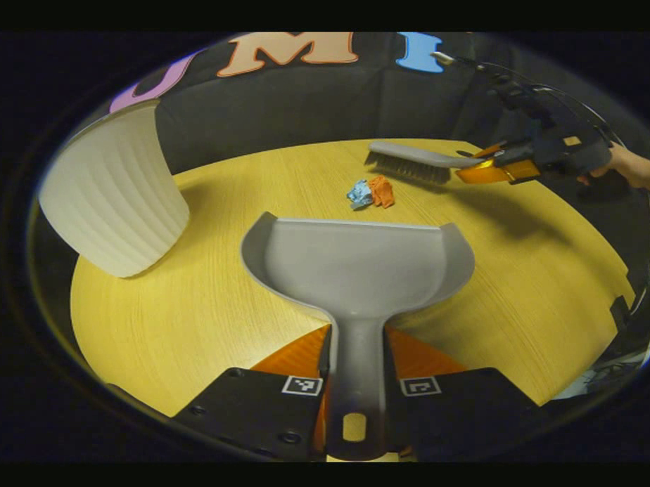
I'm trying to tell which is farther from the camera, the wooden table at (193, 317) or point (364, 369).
The wooden table at (193, 317).
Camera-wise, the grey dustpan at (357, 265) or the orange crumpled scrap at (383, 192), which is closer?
The grey dustpan.
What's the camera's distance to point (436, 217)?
22.8 cm.
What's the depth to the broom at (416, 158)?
22.1 cm.
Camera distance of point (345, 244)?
19.6 cm.
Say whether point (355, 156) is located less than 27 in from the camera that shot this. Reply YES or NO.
YES.
